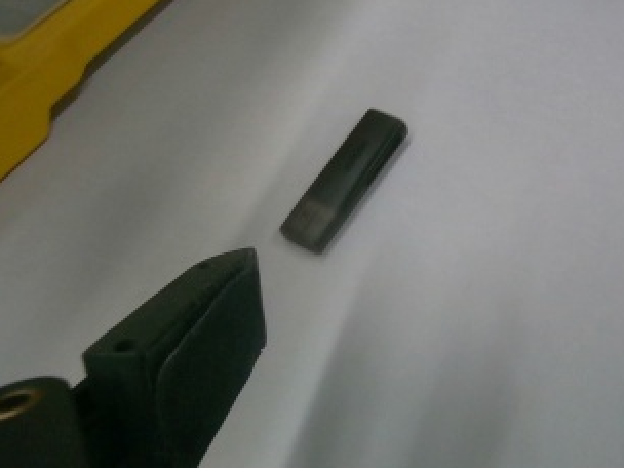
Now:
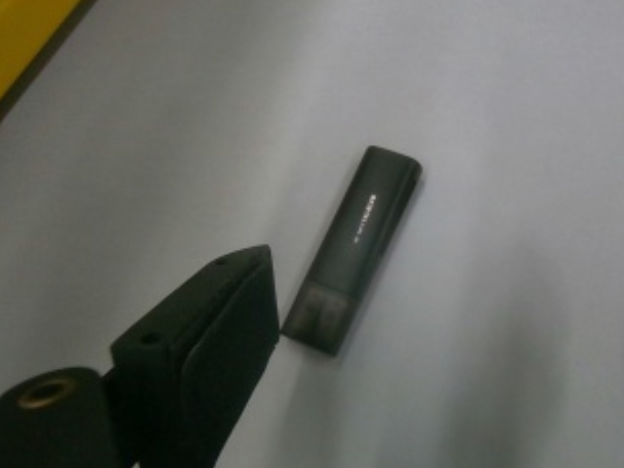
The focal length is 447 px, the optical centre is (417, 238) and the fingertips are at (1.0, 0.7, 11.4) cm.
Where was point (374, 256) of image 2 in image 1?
[360, 186]
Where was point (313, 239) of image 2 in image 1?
[314, 171]
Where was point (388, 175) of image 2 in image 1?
[380, 130]
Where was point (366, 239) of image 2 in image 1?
[356, 171]
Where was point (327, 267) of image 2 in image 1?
[322, 187]
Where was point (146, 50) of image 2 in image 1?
[208, 32]
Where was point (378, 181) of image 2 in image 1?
[371, 132]
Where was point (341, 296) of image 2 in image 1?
[331, 208]
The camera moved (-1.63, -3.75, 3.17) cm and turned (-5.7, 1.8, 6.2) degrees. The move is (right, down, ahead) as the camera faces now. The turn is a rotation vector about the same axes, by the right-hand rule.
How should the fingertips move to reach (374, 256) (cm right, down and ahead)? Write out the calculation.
Same point in image 1: (360, 186)
Lens distortion: small
Without the rotation = (360, 186) rotated by (5.7, -1.8, -6.2) degrees = (337, 147)
Shift in y = 147 - 256 = -109 px
Pixels from centre = 147 - 238 = -91 px
Depth = (focal length * move down - pixels from centre * move ahead) / shift = (447 * (-3.75) - (-91) * 3.17) / (-109) = (-1676.25 - (-288.47)) / (-109) = -1387.78 / (-109) = 12.7 cm
Right of the camera = (x - centre x) * depth / focal length = (374 - 417) * 12.7 / 447 = -1.2 cm
Down from the camera = (y - centre y) * depth / focal length = (256 - 238) * 12.7 / 447 = 0.5 cm
Offset = (right, down, depth) - fingertips = (-1.2, 0.5, 12.7) - (1.0, 0.7, 11.4) = (-2.2, -0.2, 1.3) cm
Between the fingers? maybe
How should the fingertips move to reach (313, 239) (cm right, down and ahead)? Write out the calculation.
Same point in image 1: (314, 171)
Lens distortion: small
Without the rotation = (314, 171) rotated by (5.7, -1.8, -6.2) degrees = (288, 137)
Shift in y = 137 - 239 = -102 px
Pixels from centre = 137 - 238 = -101 px
Depth = (focal length * move down - pixels from centre * move ahead) / shift = (447 * (-3.75) - (-101) * 3.17) / (-102) = (-1676.25 - (-320.17)) / (-102) = -1356.08 / (-102) = 13.3 cm
Right of the camera = (x - centre x) * depth / focal length = (313 - 417) * 13.3 / 447 = -3.1 cm
Down from the camera = (y - centre y) * depth / focal length = (239 - 238) * 13.3 / 447 = 0.0 cm
Offset = (right, down, depth) - fingertips = (-3.1, 0.0, 13.3) - (1.0, 0.7, 11.4) = (-4.1, -0.7, 1.9) cm
Between the fingers? no
